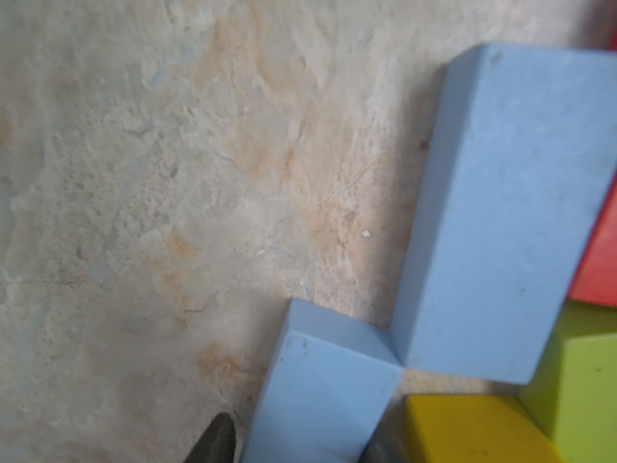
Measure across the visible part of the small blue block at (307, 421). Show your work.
Real size ≈ 2.7 cm
Edge pixels: (257, 404), (367, 441)
Apparent size = √((367 - 257)² + (441 - 404)²) = 116 px
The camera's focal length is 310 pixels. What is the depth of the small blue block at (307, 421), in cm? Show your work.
Distance from the camera = focal length × real size / apparent size = 310 × 2.7 / 116 = 7.2 cm
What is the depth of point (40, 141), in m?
0.073
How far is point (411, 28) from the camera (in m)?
0.062
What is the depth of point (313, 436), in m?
0.075
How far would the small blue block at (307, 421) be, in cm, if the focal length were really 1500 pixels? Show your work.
Distance from the camera = focal length × real size / apparent size = 1500 × 2.7 / 116 = 34.9 cm
